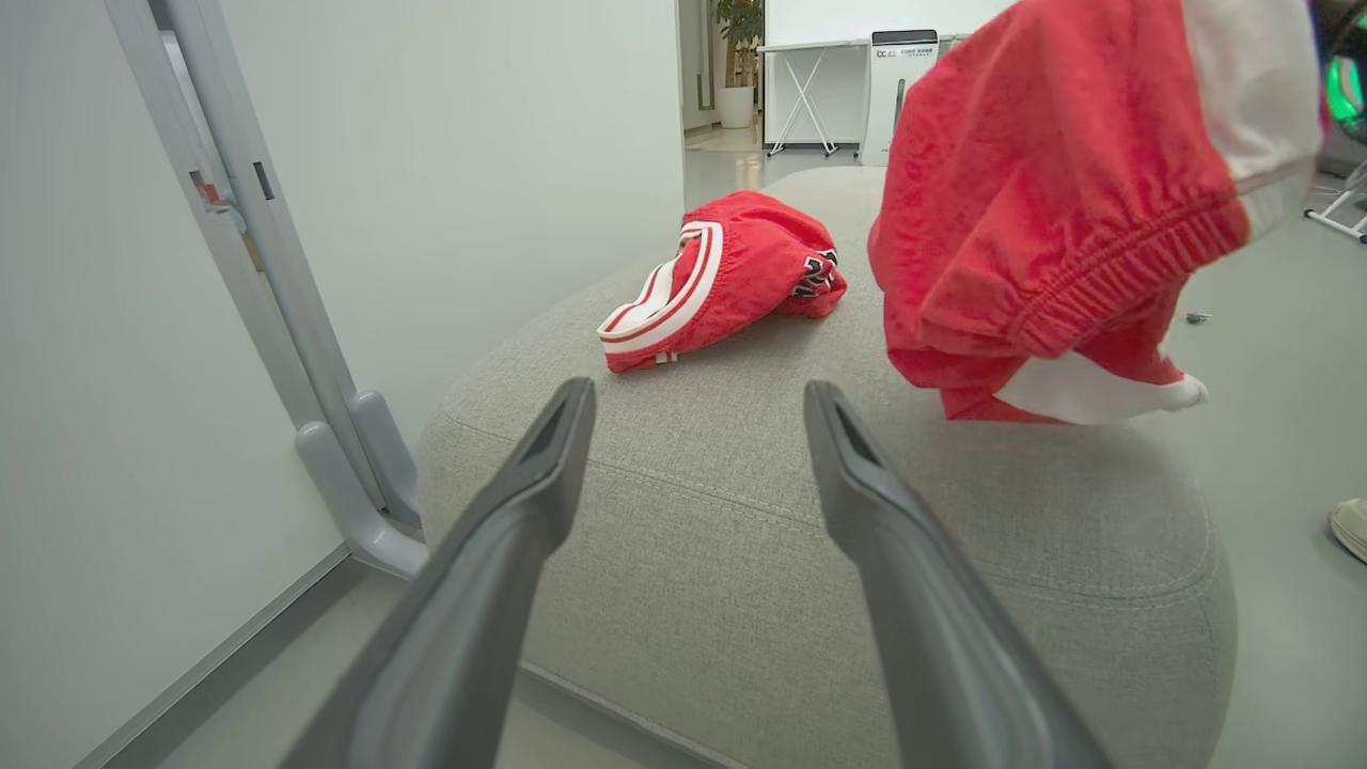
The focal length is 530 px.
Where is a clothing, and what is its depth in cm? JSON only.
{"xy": [752, 268], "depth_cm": 34.7}
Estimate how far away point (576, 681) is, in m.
0.405
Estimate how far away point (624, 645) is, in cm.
34.4
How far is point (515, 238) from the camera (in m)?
0.800
